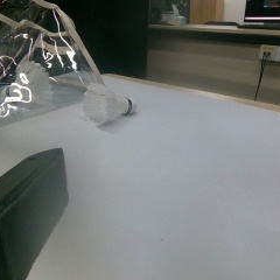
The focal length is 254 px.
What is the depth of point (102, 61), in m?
1.10
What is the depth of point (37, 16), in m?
0.39
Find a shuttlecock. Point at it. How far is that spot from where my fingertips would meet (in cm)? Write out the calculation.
Where the fingertips would meet: at (185, 159), depth ≈ 11.2 cm
Shuttlecock: at (106, 105), depth ≈ 35.3 cm
Forward = object depth - fingertip depth = 35.3 - 11.2 = 24.1 cm
Right of the fingertips ≈ -9.0 cm
Down from the fingertips ≈ -5.7 cm
Distance = sqrt(forward^2 + right^2 + down^2) = sqrt(24.1^2 + (-9.0)^2 + (-5.7)^2) = 26.3 cm
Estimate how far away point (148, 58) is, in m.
1.51
